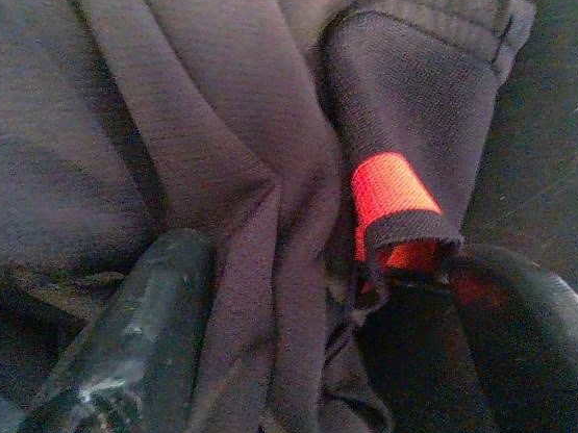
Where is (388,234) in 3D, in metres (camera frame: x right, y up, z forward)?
(0.022, -0.004, 0.090)

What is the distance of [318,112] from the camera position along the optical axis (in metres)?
0.100

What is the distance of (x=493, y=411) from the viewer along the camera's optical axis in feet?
0.252

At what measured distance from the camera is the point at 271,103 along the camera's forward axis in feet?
0.305

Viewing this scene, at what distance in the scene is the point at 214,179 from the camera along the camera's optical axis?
3.66 inches

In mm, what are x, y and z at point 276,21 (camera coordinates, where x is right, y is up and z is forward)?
(-3, 43, 91)

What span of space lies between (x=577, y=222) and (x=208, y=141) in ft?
0.394

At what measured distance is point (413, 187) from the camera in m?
0.097

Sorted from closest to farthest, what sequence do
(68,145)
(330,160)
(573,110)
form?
(68,145), (330,160), (573,110)

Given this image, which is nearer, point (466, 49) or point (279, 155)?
point (279, 155)

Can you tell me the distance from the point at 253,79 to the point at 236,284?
0.044 meters

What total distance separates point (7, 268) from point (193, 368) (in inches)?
1.55

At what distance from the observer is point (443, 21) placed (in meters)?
0.116

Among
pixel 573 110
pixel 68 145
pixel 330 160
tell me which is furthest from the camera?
pixel 573 110

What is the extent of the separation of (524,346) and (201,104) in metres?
0.075

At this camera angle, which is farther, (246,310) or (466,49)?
(466,49)

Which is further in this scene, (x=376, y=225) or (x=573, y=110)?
(x=573, y=110)

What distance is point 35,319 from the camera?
0.088m

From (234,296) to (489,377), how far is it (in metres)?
0.052

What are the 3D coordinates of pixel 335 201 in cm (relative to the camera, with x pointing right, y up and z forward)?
(1.1, 0.3, 9.9)

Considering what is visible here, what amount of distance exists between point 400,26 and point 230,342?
9.2 centimetres

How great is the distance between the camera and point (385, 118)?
0.351 feet

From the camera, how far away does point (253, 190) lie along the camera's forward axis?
0.097 metres
